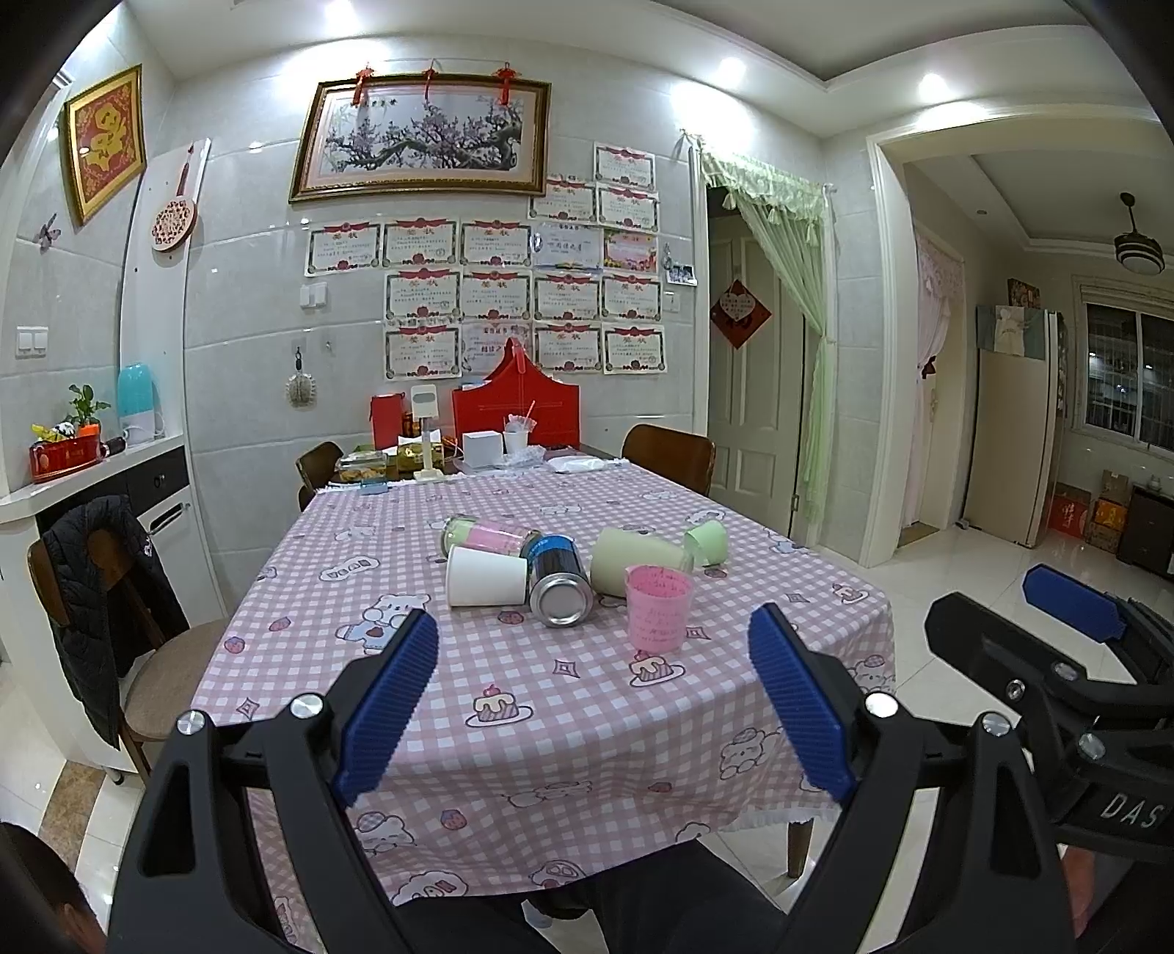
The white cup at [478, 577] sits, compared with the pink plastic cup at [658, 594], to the left in the photo.
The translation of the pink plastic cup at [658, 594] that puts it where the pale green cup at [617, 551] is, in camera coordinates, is 1 inch left, 1 inch up and 3 inches forward.
